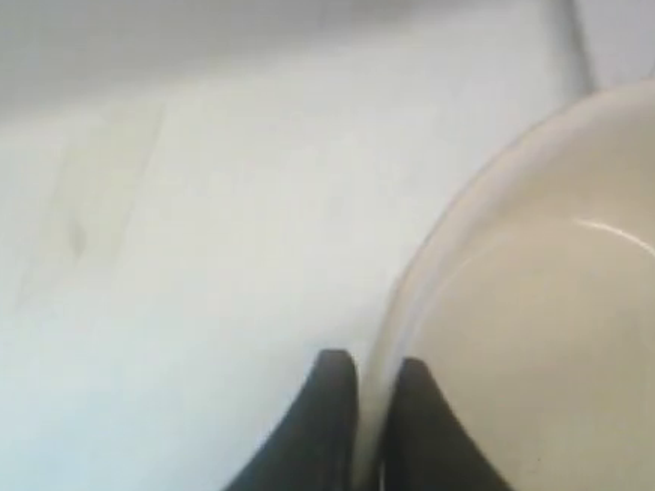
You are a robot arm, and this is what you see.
how far away is the bowl at pixel x=601, y=337 from the camera in this shot
(Unit: cm) Return JSON.
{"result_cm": 14.5}
Depth of pixel x=607, y=323 from the viewer, in cm? Return JSON.
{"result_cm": 14.5}
If I drew a straight line from the bowl at pixel x=601, y=337 to pixel x=113, y=488, how long would it be, in cm? Return JSON.
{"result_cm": 13.9}
What distance is pixel x=113, y=488 from the camera at, in cm? Return JSON.
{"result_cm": 21.1}
From the camera's point of view, is pixel x=137, y=473 or pixel x=625, y=488 farther away? Return JSON.
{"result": "pixel x=137, y=473"}
distance from camera to pixel x=150, y=120, in cm? Return JSON.
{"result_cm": 20.4}
From the camera, how far is pixel x=238, y=320, in cm? Return JSON.
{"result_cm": 22.1}
